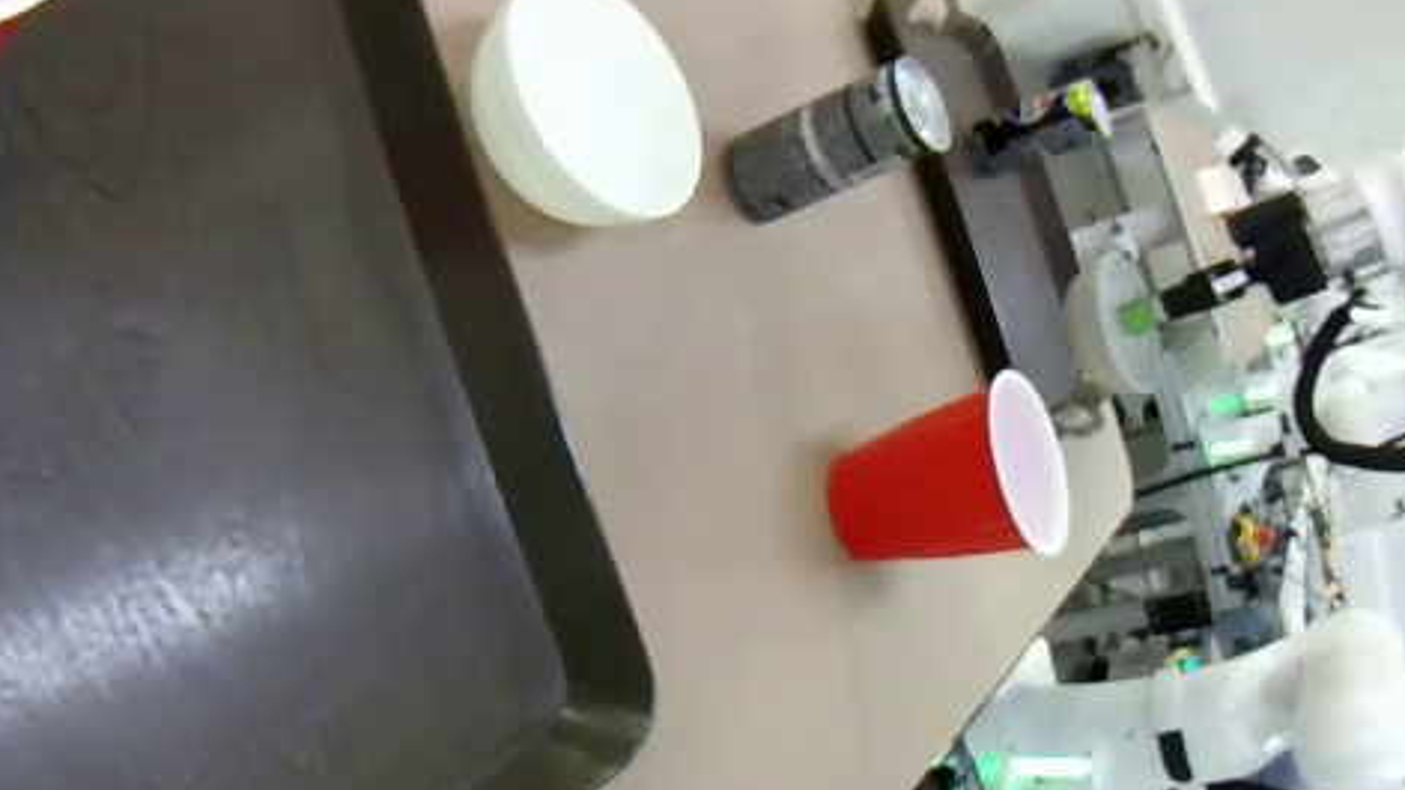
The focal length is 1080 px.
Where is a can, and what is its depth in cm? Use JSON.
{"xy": [875, 123], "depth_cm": 51.1}
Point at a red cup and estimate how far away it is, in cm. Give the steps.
Pixel: (962, 481)
Opposite edges: (946, 408), (949, 557)
Apparent size = sqrt((949 - 946)^2 + (557 - 408)^2) = 149 px
Real size ≈ 7.6 cm
Distance = focal length * real size / apparent size = 1080 * 7.6 / 149 = 55.1 cm
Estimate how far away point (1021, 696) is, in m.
1.05
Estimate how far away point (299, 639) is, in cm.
30.7
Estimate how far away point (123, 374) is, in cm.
27.3
